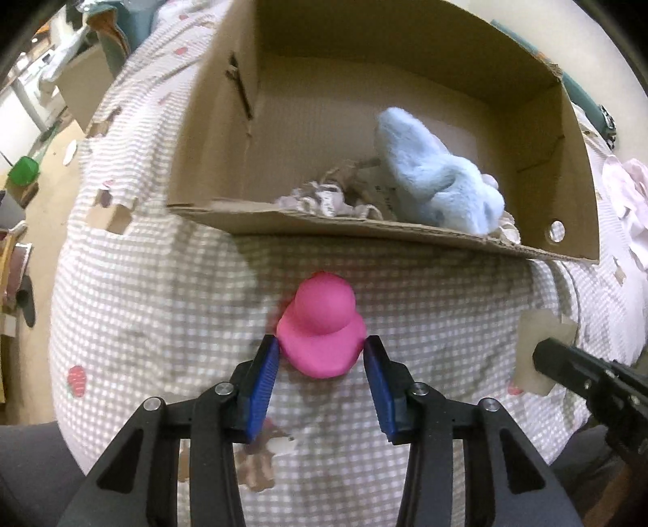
### Vertically in the frame, which direction is the pink toy from the cardboard box near (295, 81): down or up?
[a] down
[b] up
[a] down

### Does the pink toy measure less than 2 centimetres in width?
[a] Yes
[b] No
[b] No

### Depth relative to the camera, the cardboard box near (295, 81) vs the pink toy: closer or farther?
[a] closer
[b] farther
[b] farther

